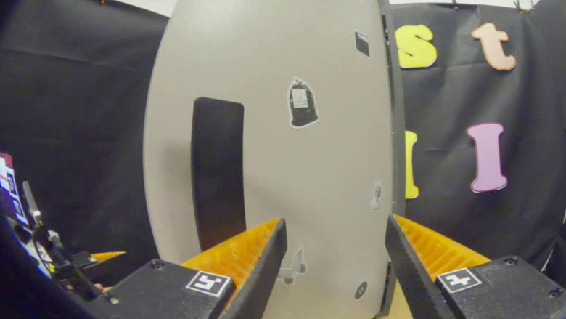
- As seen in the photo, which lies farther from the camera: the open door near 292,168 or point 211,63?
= open door near 292,168
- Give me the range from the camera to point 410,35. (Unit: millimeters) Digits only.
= 725
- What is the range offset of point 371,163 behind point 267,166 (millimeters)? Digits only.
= 114
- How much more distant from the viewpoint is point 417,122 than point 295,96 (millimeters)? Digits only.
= 505
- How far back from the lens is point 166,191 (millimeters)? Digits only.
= 144
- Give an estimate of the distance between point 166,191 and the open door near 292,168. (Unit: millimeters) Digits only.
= 121
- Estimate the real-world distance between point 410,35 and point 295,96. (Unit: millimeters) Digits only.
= 872
